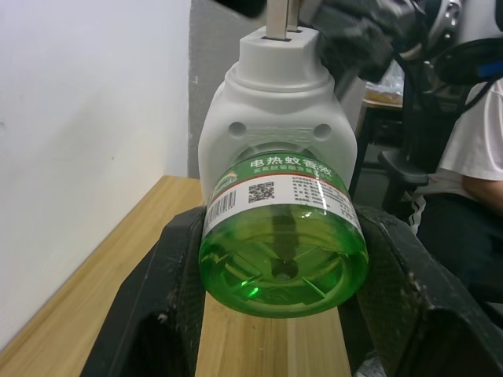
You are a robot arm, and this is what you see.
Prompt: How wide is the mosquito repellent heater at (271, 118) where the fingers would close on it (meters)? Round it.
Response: Just about 0.05 meters.

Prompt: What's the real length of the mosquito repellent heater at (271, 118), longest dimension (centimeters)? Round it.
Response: around 8 centimeters

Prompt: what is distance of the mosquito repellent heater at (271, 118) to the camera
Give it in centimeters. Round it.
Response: I'd estimate 10 centimeters.

